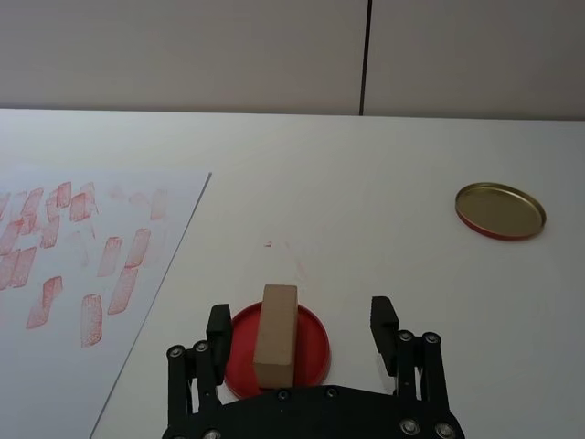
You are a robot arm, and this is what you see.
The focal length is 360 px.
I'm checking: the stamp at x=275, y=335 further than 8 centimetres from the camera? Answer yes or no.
Yes
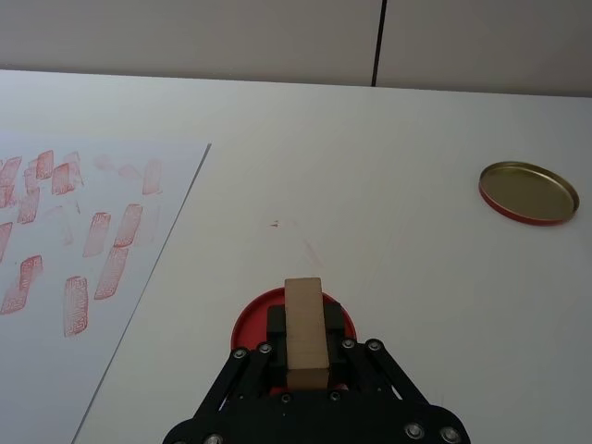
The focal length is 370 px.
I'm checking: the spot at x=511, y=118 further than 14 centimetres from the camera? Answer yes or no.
Yes
